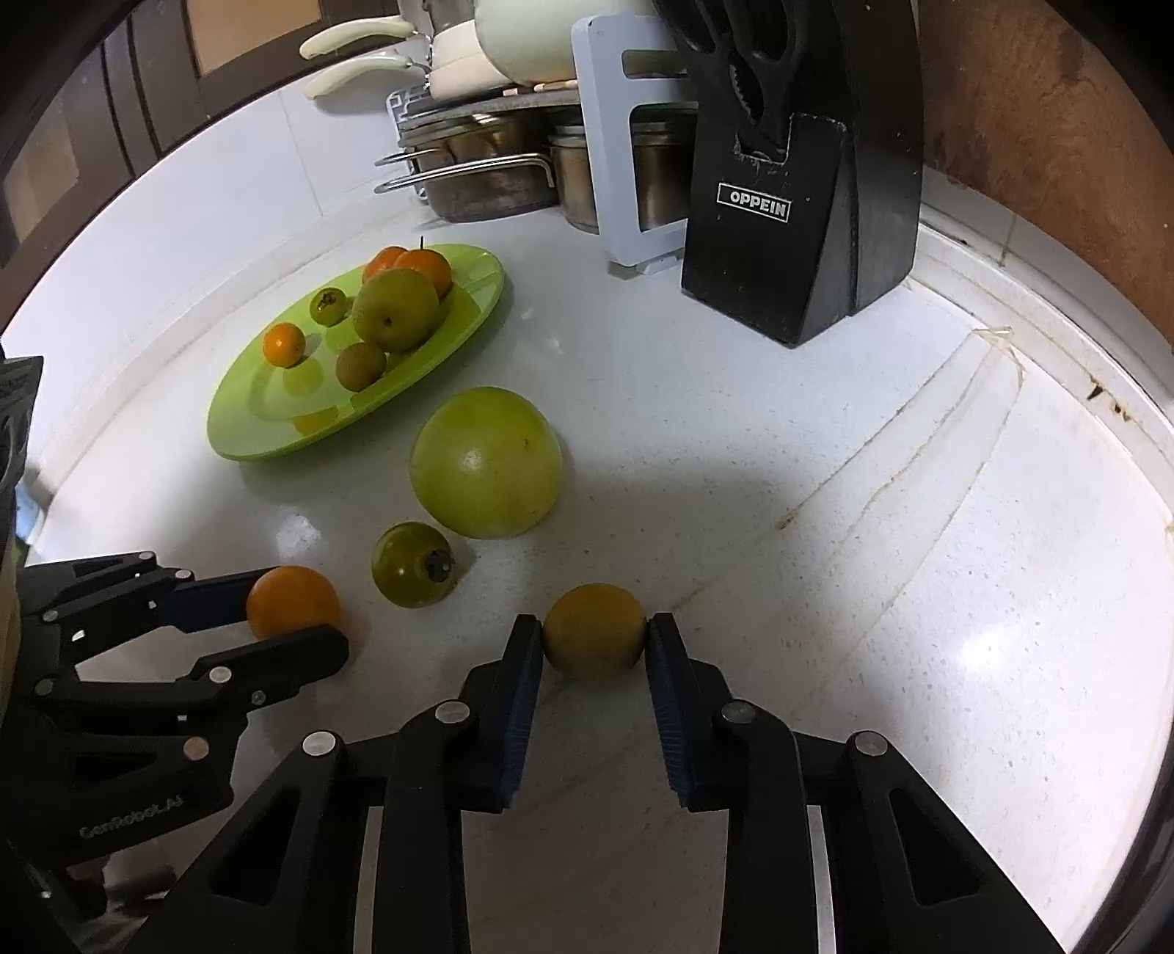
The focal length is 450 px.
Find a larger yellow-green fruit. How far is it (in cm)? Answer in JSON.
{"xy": [486, 459], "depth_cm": 12.6}
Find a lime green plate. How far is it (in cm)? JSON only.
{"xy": [266, 412], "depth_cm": 22.1}
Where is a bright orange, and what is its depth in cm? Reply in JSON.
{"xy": [291, 597], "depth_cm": 12.2}
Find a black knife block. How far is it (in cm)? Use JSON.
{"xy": [805, 203], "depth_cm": 14.9}
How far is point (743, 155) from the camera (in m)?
0.156
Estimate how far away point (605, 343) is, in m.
0.220
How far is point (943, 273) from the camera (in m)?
0.225
